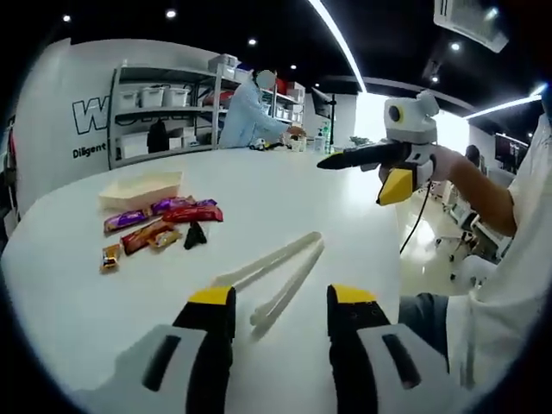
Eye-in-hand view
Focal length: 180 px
[request] Which is closest to the camera between the beige tray at pixel (141,189) and the wrapped snack bars at pixel (160,222)?
[reply] the wrapped snack bars
[request] What's the distance from my viewpoint to the white worktop at pixel (285,185)?
[reply] 451 mm
[request] I'm checking: pixel (313,310) further than 300 mm from the camera? Reply YES or NO.
[reply] NO
[request] How much farther away does pixel (340,179) sit than pixel (328,191)?
[reply] 129 mm
